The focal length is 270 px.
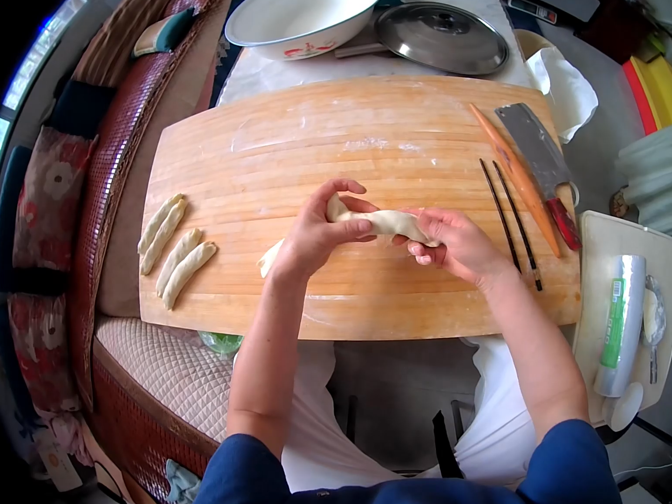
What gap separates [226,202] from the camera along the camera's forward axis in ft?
1.600

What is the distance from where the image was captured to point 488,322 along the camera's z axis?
0.365 meters

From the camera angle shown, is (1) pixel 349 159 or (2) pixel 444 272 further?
(1) pixel 349 159

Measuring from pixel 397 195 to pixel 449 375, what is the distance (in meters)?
0.695

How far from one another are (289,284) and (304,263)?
0.108 feet

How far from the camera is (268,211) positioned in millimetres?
459

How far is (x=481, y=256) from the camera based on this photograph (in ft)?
0.930

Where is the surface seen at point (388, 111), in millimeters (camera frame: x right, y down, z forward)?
(87, -261, 441)

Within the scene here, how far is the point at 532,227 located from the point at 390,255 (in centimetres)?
25.5

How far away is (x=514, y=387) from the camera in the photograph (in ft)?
0.996

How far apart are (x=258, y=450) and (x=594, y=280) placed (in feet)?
2.129

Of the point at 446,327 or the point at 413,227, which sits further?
the point at 446,327

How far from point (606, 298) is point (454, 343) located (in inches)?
20.73

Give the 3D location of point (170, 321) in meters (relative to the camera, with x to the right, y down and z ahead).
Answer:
(-0.372, 0.144, 0.494)

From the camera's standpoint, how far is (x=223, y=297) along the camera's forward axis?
46.0 centimetres

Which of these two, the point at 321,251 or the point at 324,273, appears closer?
the point at 321,251

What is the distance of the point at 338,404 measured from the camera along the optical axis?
0.803 metres

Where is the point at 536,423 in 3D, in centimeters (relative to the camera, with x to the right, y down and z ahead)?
(26.2, 23.6, 23.0)

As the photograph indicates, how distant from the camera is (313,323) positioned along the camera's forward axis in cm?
42.7

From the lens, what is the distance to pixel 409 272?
15.86 inches

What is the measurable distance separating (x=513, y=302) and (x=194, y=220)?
1.894ft
